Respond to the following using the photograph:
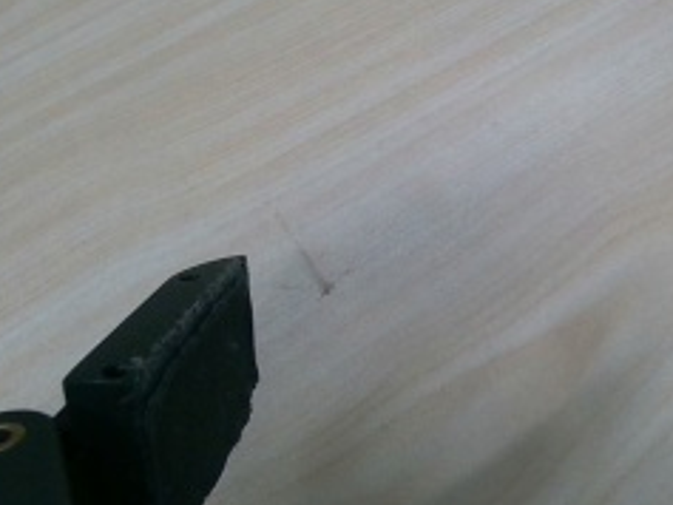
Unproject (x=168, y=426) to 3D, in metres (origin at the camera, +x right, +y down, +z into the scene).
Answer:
(-0.019, 0.020, 0.073)

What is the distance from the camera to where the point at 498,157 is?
152 mm

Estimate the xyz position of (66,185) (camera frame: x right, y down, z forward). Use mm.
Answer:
(-66, -17, 164)

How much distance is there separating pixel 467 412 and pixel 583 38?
10.9cm

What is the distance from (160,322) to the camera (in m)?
0.081

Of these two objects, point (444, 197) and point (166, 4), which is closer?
point (444, 197)

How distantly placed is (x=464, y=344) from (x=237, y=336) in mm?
59

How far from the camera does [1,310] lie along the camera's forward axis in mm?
152

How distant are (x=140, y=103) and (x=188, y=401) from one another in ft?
0.376

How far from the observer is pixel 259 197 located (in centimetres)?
15.6

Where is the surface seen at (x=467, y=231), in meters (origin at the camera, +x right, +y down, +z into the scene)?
(0.031, -0.005, 0.145)

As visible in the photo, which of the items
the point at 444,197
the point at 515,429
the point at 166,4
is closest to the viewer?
the point at 515,429

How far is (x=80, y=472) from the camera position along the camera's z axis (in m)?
0.071

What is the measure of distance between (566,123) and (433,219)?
0.045 metres

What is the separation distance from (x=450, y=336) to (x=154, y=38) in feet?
0.387

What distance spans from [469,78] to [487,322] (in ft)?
0.225

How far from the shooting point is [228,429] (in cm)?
8.9

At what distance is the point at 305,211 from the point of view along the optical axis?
6.00 inches

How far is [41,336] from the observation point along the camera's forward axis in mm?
148

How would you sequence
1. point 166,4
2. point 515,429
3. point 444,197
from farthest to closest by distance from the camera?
point 166,4, point 444,197, point 515,429

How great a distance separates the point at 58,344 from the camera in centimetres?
14.6

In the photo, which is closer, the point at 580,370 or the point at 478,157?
the point at 580,370
